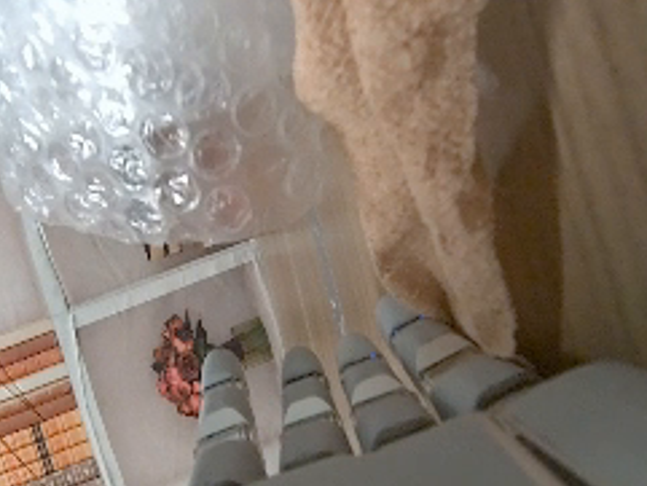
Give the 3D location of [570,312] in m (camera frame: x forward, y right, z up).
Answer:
(0.127, 0.046, -0.013)

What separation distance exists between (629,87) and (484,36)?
0.129 ft

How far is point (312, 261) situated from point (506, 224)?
8.31 inches

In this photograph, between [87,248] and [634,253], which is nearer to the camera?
[634,253]

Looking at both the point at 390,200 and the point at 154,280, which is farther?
the point at 154,280

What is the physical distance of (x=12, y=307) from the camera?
0.530 metres

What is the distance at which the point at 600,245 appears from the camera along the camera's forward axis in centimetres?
11.5

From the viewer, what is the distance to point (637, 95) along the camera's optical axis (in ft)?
0.327

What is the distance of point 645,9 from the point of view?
9.5 centimetres

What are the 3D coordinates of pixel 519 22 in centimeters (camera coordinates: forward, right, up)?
(12.2, 3.4, 3.6)

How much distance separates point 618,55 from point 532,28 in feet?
0.069

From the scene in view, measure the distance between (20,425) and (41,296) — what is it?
0.380 ft

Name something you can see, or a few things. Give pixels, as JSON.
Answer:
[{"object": "tan wrap", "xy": [401, 79]}, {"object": "bubble wrap", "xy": [122, 55]}]

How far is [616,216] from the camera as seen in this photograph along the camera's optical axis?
10.9cm

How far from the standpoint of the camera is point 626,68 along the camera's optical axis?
10.0 cm

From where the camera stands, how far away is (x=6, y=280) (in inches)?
21.00

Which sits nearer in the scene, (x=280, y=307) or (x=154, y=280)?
(x=280, y=307)

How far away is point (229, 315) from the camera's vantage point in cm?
57.8
